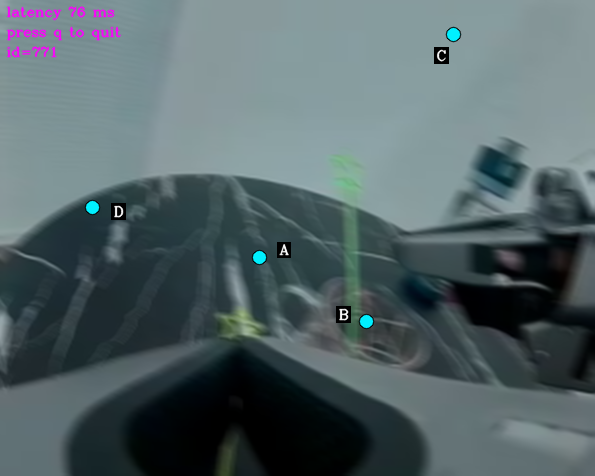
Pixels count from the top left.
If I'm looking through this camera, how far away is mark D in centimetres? 33.1
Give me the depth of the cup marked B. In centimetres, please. 28.6
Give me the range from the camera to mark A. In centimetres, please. 39.7
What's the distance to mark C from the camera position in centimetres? 59.4
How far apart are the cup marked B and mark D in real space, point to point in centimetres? 36.1
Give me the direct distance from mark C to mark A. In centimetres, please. 70.7
